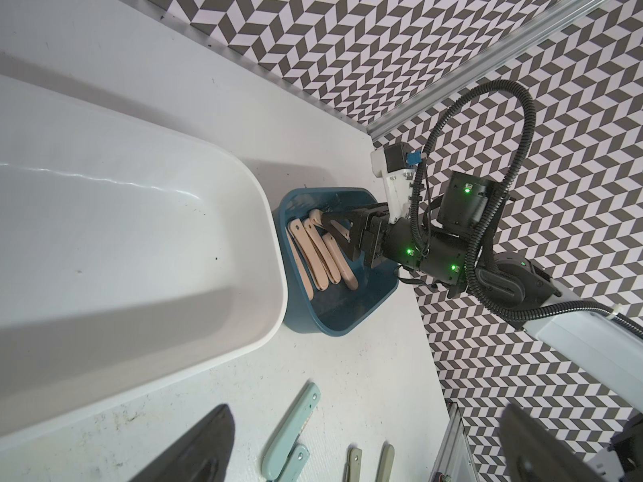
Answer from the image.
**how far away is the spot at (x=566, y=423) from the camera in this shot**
52.5cm

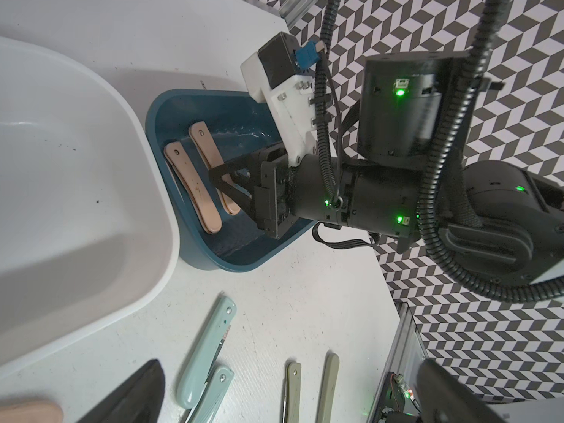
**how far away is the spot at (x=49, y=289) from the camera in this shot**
18.0cm

